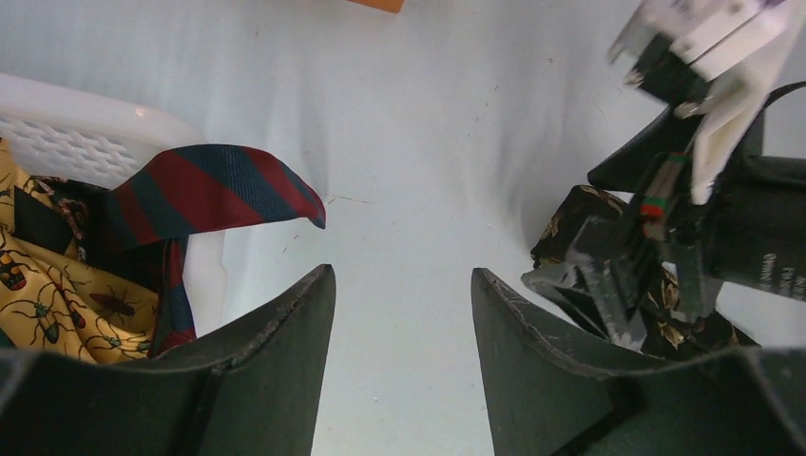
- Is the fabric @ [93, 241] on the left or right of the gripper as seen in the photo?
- Left, judging by the image.
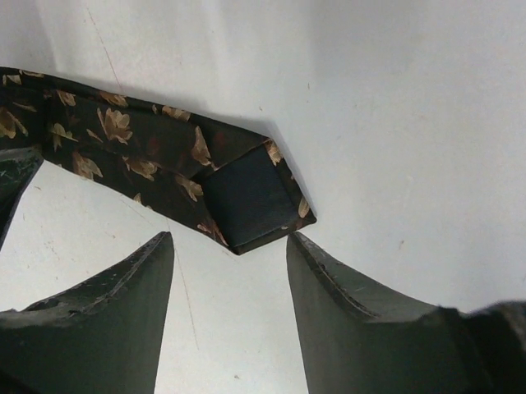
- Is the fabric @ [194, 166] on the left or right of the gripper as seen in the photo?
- Left, judging by the image.
